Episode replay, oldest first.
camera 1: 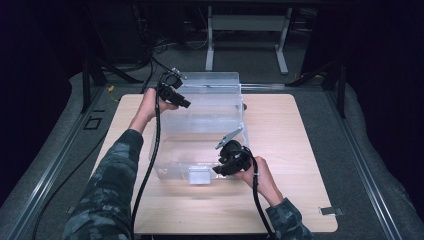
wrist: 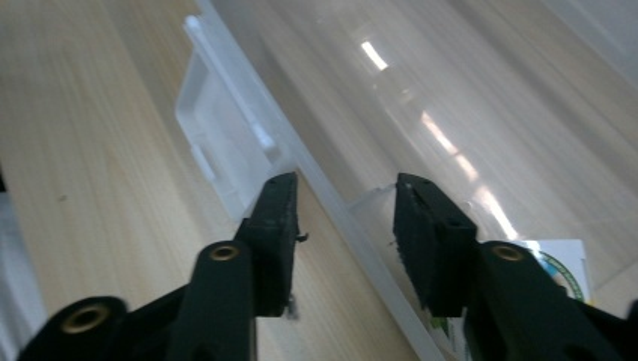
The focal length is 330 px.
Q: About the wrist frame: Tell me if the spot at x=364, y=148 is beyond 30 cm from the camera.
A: no
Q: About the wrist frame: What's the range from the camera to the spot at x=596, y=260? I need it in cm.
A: approximately 17.8 cm
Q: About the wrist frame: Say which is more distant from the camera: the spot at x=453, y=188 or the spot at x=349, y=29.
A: the spot at x=349, y=29
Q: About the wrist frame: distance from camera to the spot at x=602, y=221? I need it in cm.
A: approximately 18.3 cm
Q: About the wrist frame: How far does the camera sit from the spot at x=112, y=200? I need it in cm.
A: approximately 20.4 cm
